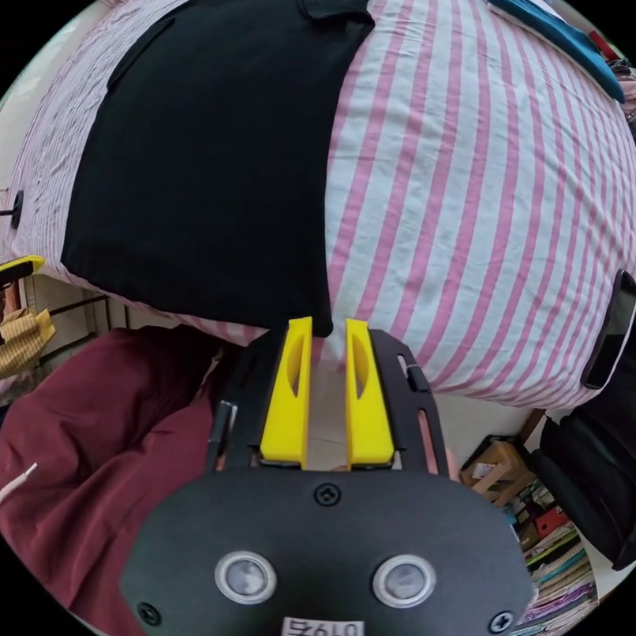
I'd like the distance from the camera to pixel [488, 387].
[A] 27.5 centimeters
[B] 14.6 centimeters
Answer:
[A] 27.5 centimeters
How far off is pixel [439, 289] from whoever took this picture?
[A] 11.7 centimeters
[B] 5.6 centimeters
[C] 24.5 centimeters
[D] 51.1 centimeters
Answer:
[C] 24.5 centimeters
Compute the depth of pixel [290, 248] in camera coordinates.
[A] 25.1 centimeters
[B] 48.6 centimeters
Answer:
[A] 25.1 centimeters
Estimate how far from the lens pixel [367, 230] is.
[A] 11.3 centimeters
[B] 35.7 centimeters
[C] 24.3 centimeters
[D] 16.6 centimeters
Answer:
[C] 24.3 centimeters
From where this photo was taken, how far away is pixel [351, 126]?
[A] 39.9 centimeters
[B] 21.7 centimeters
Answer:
[B] 21.7 centimeters
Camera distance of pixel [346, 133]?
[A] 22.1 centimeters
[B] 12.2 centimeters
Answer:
[A] 22.1 centimeters
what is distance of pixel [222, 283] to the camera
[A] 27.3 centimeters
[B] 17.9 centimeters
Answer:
[A] 27.3 centimeters
